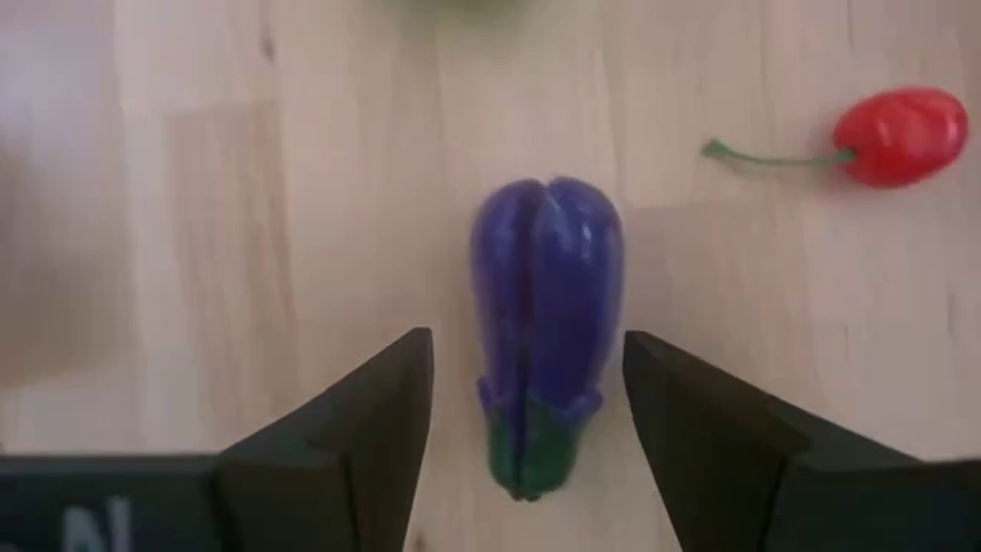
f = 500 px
Taking its longest dimension, the purple eggplant at 547,292 measures about 7.0 centimeters.
The width of the purple eggplant at 547,292 is 3.0 centimeters.
The Euclidean distance from the cherry at 903,135 to the purple eggplant at 547,292 measures 9.2 centimeters.
Relative to the camera, the cherry at 903,135 sits at a depth of 11.4 centimeters.
